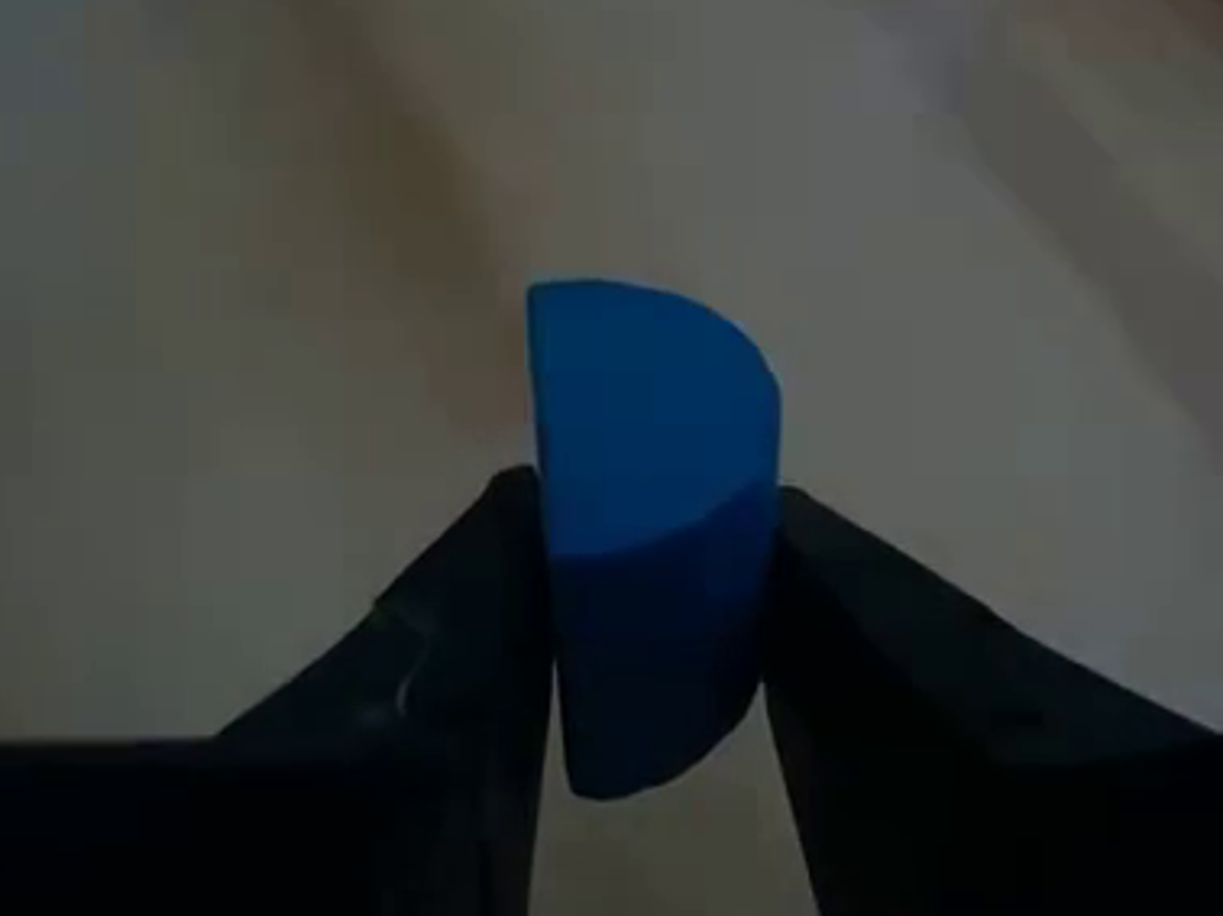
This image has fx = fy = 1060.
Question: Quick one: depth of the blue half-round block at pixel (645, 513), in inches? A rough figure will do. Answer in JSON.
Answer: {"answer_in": 3}

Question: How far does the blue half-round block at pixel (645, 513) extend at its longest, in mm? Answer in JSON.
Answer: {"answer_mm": 43}

